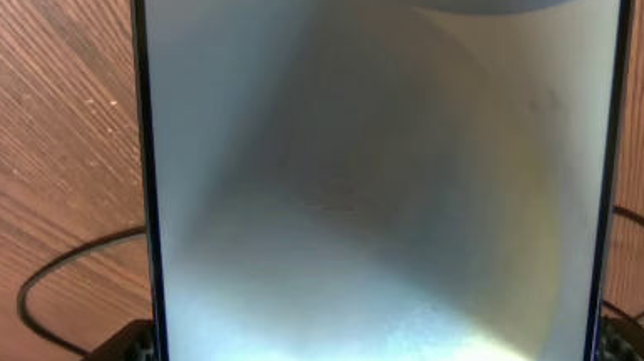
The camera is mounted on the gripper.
Relative to the claw's center line in the wrist camera, how far up or down is the phone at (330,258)?
A. 0.9 in up
B. 0.9 in down
Answer:
A
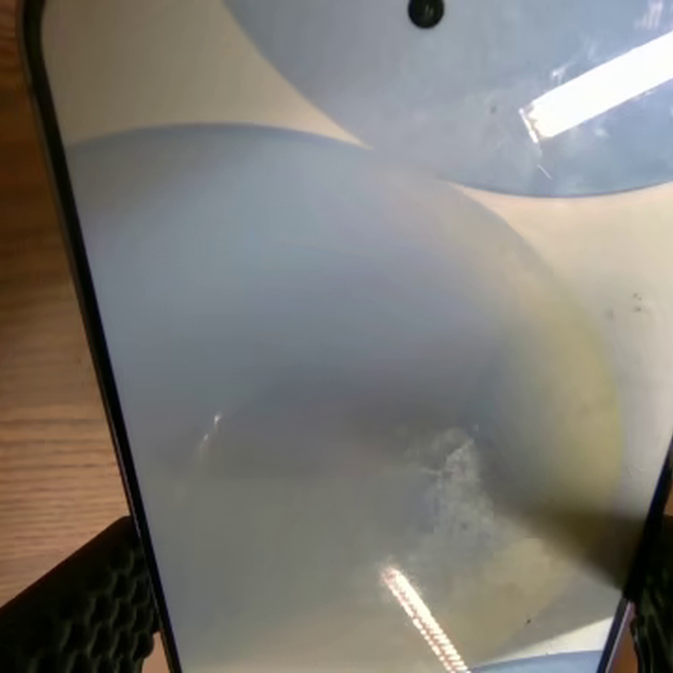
Relative to the claw's center line in the wrist camera, how far up or down is the phone?
A. 2.3 in up
B. 2.3 in down
Answer:
A
